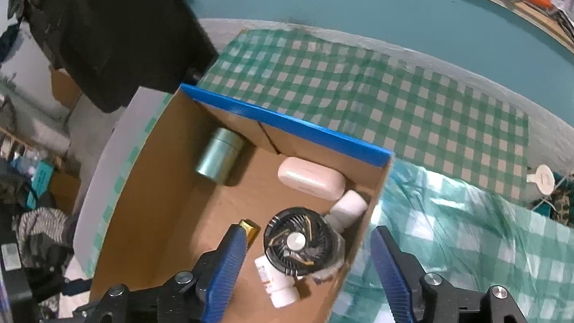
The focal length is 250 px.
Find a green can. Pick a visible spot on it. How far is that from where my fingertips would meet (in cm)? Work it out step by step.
Where the fingertips would meet: pixel (309, 235), depth ≈ 12.9 cm
Green can: pixel (220, 158), depth ≈ 27.5 cm
Forward = object depth - fingertip depth = 27.5 - 12.9 = 14.6 cm
Right of the fingertips ≈ -10.3 cm
Down from the fingertips ≈ -4.8 cm
Distance = √(forward² + right² + down²) = √(14.6² + (-10.3)² + (-4.8)²) = 18.5 cm
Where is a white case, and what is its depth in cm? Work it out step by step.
Location: (312, 180)
Edge pixels: (278, 167), (345, 190)
Apparent size = √((345 - 278)² + (190 - 167)²) = 71 px
Actual size ≈ 7.5 cm
Depth = focal length · actual size / apparent size = 250 · 7.5 / 71 = 26.4 cm
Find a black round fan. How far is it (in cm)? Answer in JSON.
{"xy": [298, 241], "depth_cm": 19.0}
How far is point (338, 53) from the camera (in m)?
0.75
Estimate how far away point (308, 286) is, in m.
0.25
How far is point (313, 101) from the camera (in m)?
0.73
